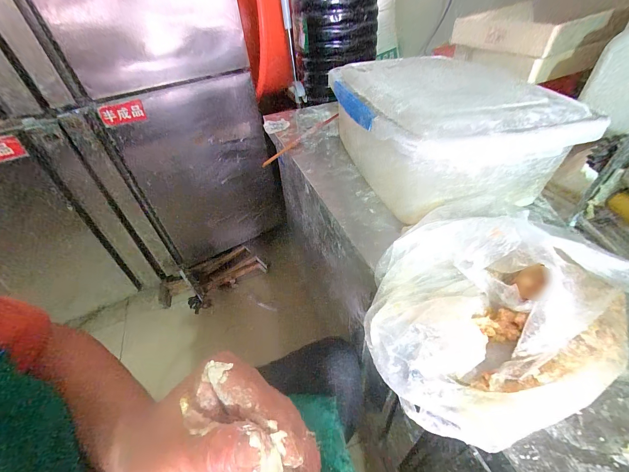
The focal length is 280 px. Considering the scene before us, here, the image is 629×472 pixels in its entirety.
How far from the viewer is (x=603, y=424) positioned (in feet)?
0.774

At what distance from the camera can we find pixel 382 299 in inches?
12.83

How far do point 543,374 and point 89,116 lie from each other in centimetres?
112.0

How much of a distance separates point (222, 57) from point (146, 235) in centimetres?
80.3

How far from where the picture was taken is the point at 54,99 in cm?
75.9

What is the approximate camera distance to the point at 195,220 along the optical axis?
3.929 ft

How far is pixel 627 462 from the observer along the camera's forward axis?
0.218 meters

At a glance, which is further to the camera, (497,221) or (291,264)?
(291,264)

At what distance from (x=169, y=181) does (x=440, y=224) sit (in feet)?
3.365

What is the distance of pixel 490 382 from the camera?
25.0 centimetres

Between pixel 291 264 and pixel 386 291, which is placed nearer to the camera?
pixel 386 291

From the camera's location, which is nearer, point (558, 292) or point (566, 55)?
point (558, 292)

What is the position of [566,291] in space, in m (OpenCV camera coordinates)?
(0.209, 0.046, 0.232)

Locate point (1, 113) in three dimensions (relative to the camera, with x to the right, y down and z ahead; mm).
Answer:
(-810, -316, 722)

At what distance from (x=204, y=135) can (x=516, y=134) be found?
928mm

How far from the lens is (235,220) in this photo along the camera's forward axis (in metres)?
1.260

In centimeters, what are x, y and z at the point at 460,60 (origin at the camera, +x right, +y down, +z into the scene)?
(30.1, -36.2, 57.8)

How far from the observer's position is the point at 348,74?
0.539 meters

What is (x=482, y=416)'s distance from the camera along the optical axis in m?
0.238

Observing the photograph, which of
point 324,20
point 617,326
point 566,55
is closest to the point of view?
point 617,326

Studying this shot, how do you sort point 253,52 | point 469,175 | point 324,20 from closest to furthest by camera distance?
point 469,175, point 324,20, point 253,52

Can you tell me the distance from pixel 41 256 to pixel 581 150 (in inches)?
55.46

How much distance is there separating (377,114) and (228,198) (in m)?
0.930
